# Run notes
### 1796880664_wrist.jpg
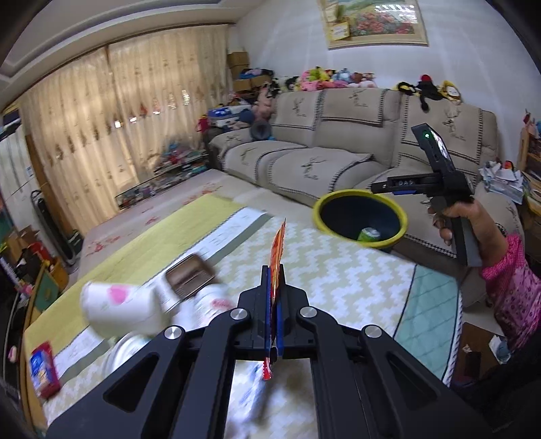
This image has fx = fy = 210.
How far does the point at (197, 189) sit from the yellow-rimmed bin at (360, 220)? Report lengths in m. about 1.77 meters
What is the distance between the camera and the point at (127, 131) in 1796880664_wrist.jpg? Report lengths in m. about 2.01 meters
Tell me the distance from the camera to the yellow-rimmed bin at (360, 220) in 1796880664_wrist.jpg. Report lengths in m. about 0.57 meters
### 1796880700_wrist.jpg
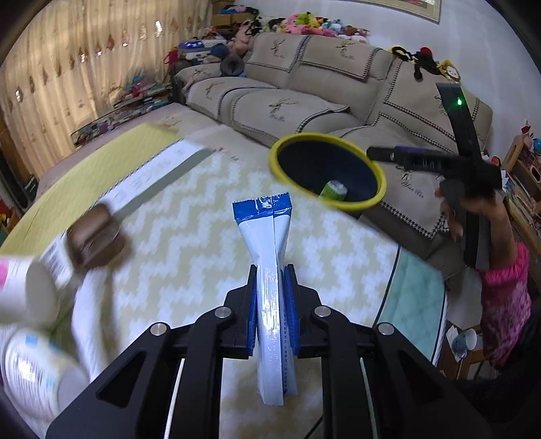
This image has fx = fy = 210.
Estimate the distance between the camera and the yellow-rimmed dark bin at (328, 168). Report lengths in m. about 0.48 meters
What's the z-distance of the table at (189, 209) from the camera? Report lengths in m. about 0.22 meters
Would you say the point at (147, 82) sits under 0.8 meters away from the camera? no
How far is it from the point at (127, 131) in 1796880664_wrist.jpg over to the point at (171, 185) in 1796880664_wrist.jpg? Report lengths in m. about 1.01 meters
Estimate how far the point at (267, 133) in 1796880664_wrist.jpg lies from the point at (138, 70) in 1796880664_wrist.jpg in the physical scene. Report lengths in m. about 1.92 meters
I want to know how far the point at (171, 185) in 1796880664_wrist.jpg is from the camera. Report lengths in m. about 2.24 meters
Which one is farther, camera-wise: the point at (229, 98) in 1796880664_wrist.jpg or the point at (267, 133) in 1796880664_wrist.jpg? the point at (229, 98) in 1796880664_wrist.jpg
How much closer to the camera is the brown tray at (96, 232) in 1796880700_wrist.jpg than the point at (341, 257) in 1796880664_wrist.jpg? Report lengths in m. 0.14 meters
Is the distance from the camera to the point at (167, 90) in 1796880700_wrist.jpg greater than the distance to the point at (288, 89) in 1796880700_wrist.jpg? yes
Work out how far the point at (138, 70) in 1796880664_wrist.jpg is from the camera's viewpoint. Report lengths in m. about 1.67 meters
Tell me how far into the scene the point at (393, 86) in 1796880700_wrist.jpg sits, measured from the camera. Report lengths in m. about 0.94 meters
